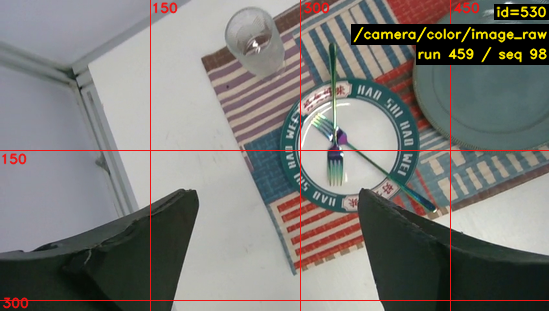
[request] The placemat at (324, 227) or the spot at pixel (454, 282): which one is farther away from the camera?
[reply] The placemat at (324, 227)
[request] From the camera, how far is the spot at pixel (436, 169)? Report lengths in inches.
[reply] 15.9 in
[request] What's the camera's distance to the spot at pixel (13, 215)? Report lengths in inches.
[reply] 16.3 in
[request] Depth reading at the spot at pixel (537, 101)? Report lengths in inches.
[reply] 14.8 in
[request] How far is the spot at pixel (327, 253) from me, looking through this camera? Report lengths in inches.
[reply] 16.4 in
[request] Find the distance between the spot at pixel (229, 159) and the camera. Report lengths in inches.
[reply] 18.6 in
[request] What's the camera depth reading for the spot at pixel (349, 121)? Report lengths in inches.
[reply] 16.9 in
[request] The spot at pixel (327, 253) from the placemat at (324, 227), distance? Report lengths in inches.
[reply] 1.5 in
